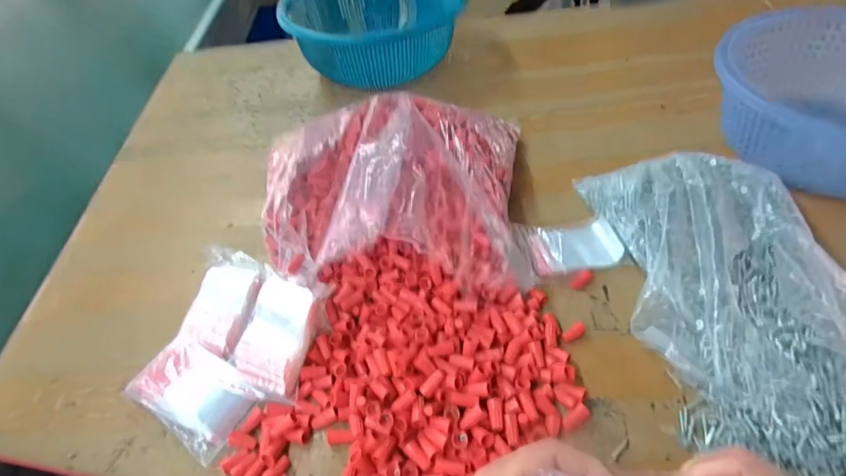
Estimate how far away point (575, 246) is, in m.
0.486
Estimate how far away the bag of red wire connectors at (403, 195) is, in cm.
51.7
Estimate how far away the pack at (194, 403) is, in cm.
42.2
